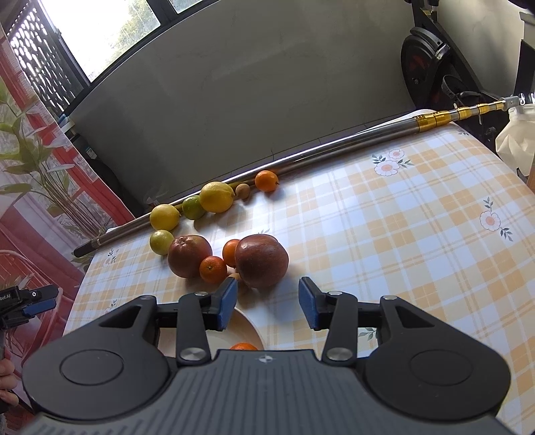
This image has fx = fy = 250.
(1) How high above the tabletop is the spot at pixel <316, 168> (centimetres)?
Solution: 0.0 centimetres
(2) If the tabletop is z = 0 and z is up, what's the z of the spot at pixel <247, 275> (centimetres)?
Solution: 4.2 centimetres
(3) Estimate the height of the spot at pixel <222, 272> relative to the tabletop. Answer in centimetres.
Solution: 1.6 centimetres
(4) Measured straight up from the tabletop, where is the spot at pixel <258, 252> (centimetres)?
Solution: 5.6 centimetres
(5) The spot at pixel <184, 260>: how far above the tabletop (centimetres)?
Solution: 4.1 centimetres
